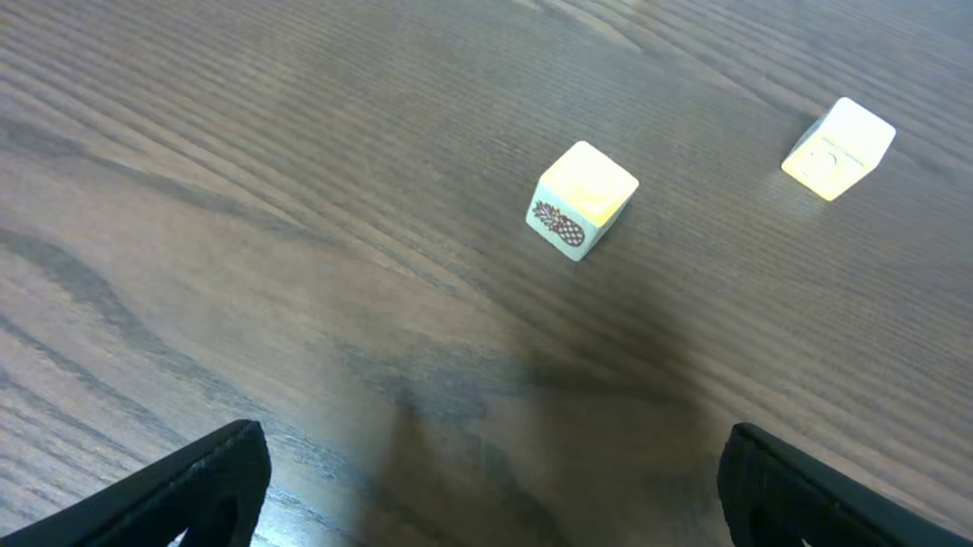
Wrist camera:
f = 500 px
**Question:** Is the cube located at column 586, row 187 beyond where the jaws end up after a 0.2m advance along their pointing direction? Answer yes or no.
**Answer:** no

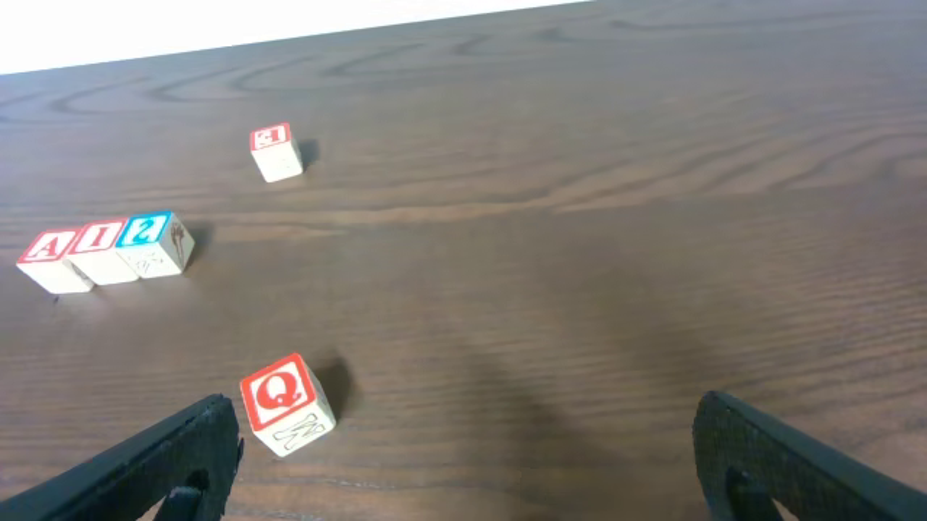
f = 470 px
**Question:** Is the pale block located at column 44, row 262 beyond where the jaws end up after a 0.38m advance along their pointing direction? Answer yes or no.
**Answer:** no

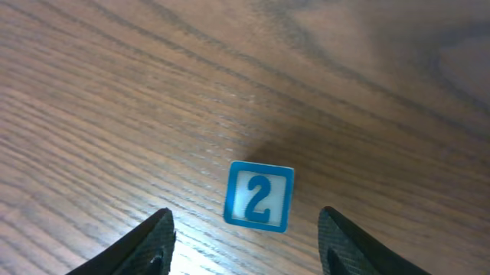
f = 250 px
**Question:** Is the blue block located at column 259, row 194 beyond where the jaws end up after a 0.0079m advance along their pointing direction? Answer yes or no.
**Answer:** yes

